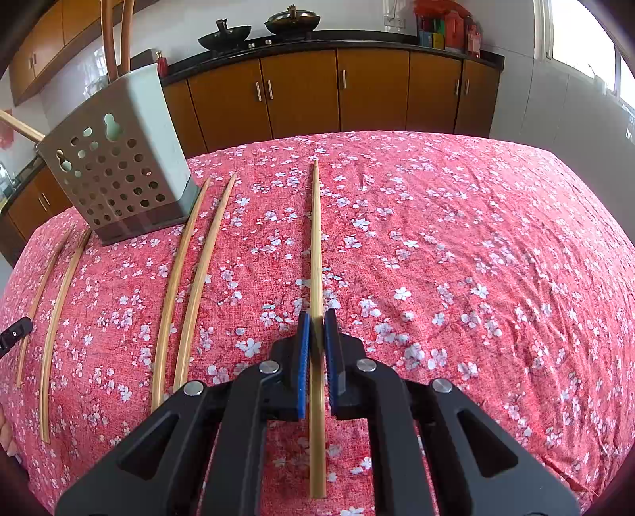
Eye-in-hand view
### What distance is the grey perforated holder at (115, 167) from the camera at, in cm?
14.1 cm.

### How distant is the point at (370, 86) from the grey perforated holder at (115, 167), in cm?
134.7 cm.

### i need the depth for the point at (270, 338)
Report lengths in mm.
128 mm.

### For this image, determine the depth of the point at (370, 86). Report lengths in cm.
107.3 cm.

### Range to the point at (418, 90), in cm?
109.5 cm.

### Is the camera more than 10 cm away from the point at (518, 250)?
Yes.

